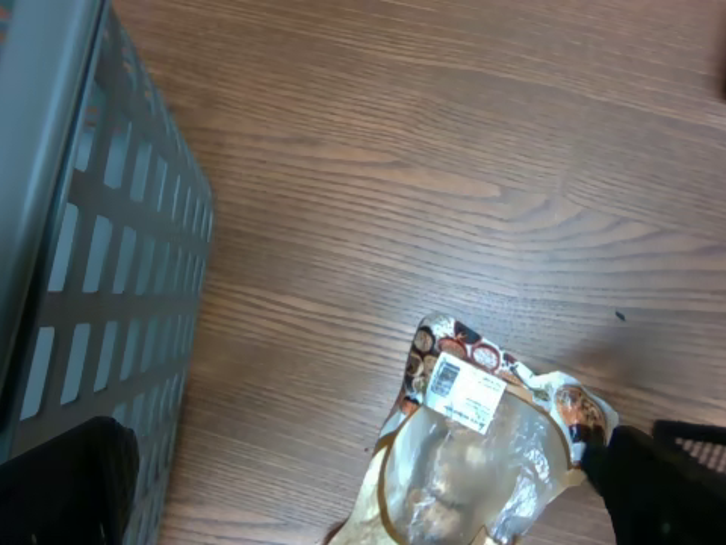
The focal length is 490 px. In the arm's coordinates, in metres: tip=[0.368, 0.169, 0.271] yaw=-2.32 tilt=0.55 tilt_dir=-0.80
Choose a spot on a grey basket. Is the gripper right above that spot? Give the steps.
Grey basket: at (46, 194)
Spot straight below the gripper: (351, 355)
Offset right in the picture: about -0.071 m
Offset up in the picture: about 0.053 m
Picture right, in the arm's axes = (cos(yaw), sin(yaw)) = (cos(-2.32), sin(-2.32)) = (-0.681, -0.732)
Picture up, in the arm's axes = (-sin(yaw), cos(yaw)) = (0.732, -0.681)
Move = offset right * picture right + offset up * picture up = -0.071 * (-0.681, -0.732) + 0.053 * (0.732, -0.681) = (0.087, 0.016) m
Goal = tip + move = (0.368, 0.169) + (0.087, 0.016) = (0.455, 0.185) m
Distance to move = sqrt(0.087^2 + 0.016^2) = 0.088 m
Lined up (within 0.02 m)? 0.088 >= 0.02, so no
